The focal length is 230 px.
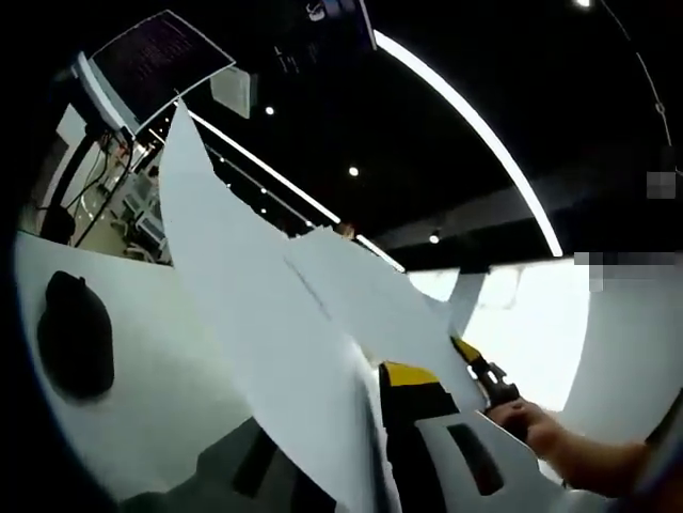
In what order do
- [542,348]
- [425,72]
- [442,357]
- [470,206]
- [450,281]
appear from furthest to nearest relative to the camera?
[450,281]
[470,206]
[542,348]
[425,72]
[442,357]

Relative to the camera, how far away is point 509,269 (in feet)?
9.390

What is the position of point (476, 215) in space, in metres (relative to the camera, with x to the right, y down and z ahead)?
(1.525, -0.558, 2.686)

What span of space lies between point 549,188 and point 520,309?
1552 millimetres

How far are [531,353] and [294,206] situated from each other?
5.550 m

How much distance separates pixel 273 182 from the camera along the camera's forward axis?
464.3 cm

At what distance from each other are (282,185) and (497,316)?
15.738ft

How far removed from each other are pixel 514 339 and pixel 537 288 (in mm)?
743

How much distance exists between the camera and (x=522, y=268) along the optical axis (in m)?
2.661

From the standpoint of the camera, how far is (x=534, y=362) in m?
1.743

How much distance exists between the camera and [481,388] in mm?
231

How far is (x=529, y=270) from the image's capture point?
8.264 ft

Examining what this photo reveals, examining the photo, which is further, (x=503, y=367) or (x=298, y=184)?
(x=298, y=184)

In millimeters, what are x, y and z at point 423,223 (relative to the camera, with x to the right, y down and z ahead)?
(975, -531, 3469)

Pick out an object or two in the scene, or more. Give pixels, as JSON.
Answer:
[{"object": "white table", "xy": [160, 374]}, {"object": "monitor", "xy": [160, 59]}]

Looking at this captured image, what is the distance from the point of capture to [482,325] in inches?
106.55

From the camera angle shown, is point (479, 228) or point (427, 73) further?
point (479, 228)

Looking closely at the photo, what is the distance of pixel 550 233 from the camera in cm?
178.7
